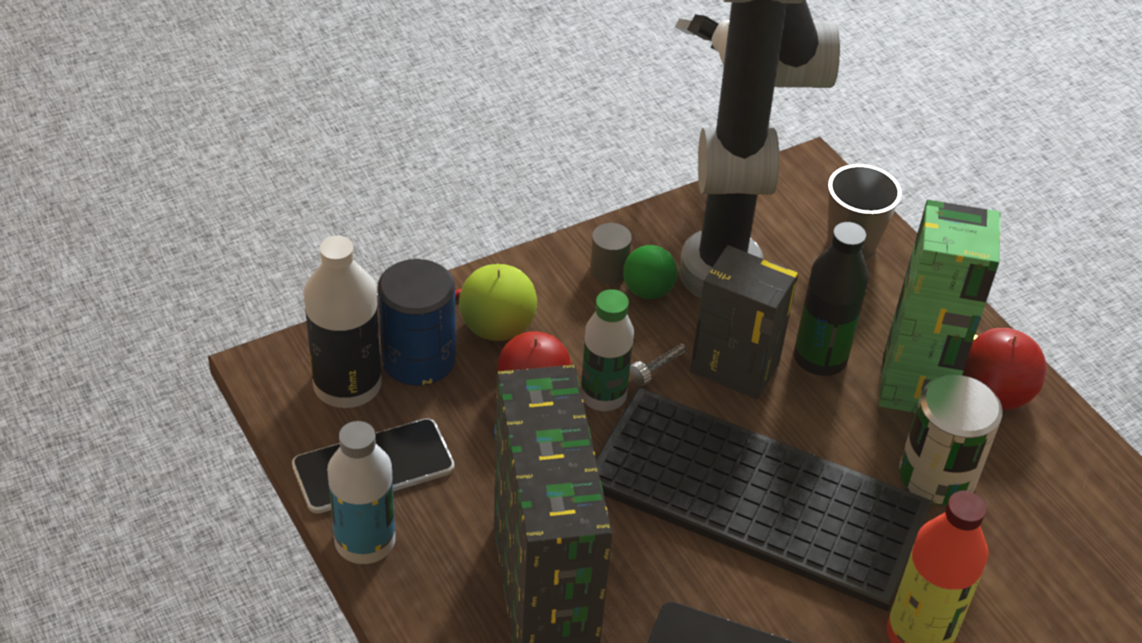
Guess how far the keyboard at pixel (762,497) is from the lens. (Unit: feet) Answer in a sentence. From the viewpoint of this photo, the keyboard at pixel (762,497) is 4.9 ft away.
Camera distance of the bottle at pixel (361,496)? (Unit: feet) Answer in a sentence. The bottle at pixel (361,496) has a depth from the camera of 4.5 ft.
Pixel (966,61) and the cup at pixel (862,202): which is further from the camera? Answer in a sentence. Comparing the cup at pixel (862,202) and pixel (966,61), the more distant object is pixel (966,61).
